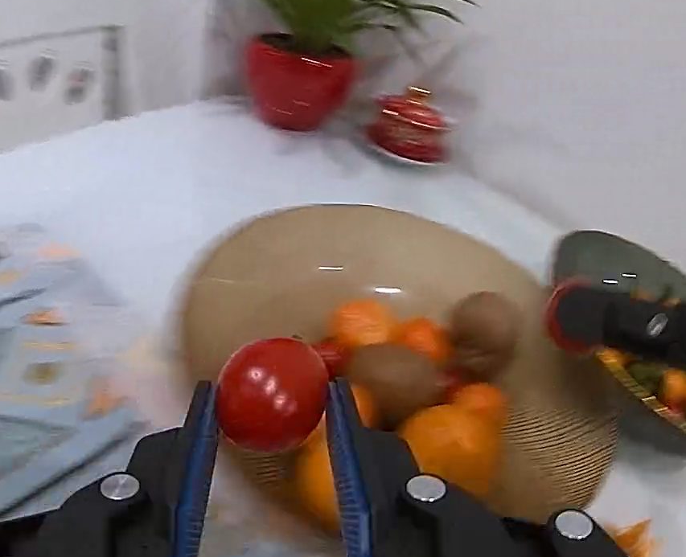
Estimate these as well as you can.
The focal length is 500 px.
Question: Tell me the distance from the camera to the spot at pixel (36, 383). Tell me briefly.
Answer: Maybe 24.1 centimetres.

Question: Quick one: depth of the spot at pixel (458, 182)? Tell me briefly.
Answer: Looks like 65.3 centimetres.

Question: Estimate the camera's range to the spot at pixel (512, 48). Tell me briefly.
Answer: Around 57.6 centimetres.

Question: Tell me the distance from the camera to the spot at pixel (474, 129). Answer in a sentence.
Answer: I'd estimate 65.7 centimetres.

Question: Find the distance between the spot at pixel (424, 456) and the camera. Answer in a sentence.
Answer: The depth is 24.0 centimetres.

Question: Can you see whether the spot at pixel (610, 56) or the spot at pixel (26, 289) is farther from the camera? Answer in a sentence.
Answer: The more distant is the spot at pixel (610, 56).

